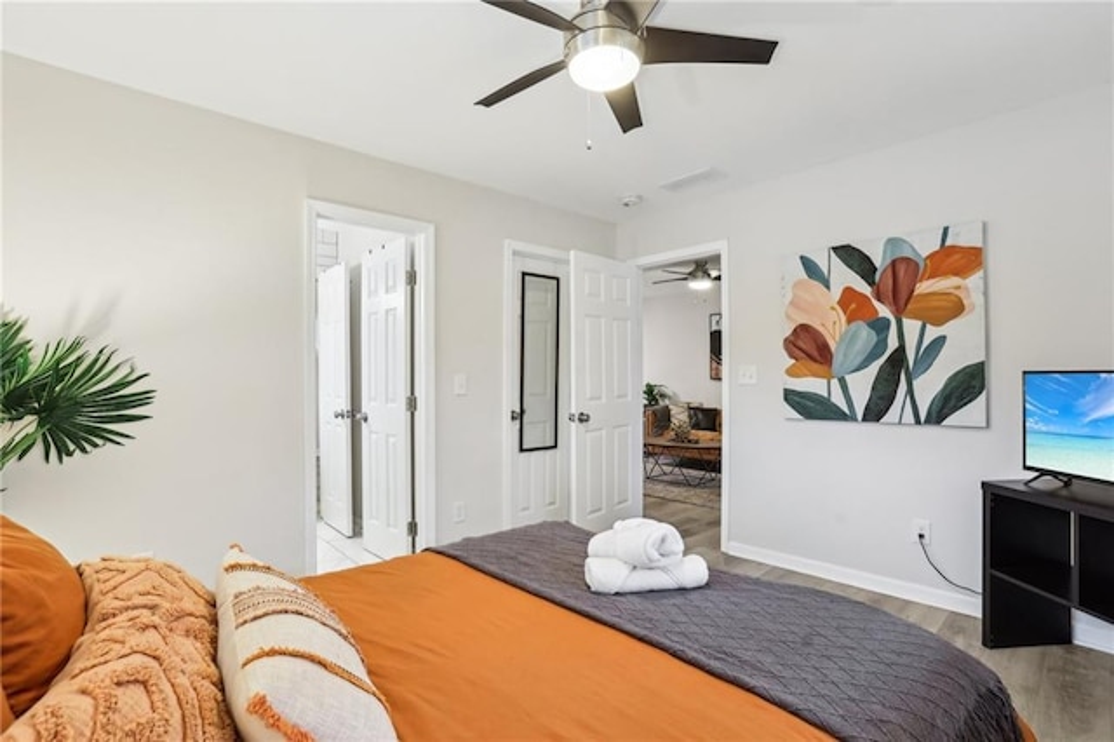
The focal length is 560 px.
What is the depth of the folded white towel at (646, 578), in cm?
158.2
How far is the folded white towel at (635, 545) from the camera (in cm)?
159.1
